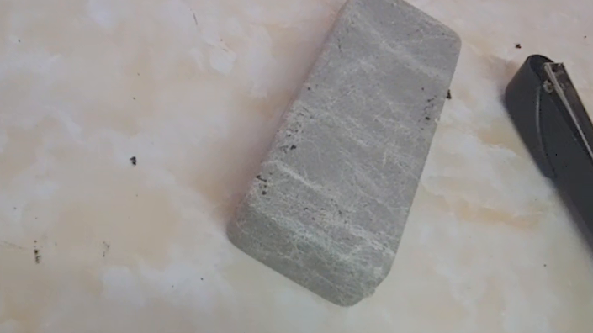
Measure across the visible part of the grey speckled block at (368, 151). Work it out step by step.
Physical size: about 6.4 cm
Edge pixels: (289, 110), (419, 177)
Size in the image = sqrt((419 - 289)^2 + (177 - 110)^2) = 146 px
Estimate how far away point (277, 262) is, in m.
0.241
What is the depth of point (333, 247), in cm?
22.1
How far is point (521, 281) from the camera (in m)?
0.282
